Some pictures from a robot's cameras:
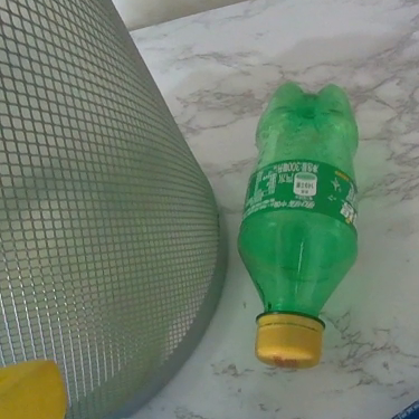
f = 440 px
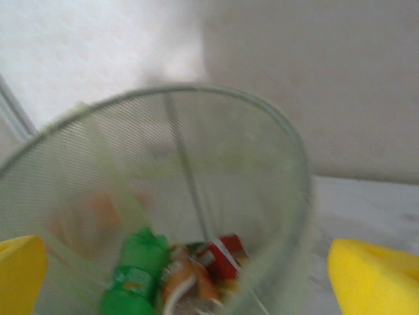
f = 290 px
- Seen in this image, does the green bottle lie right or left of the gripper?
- Left.
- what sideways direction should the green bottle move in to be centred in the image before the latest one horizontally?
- Left.
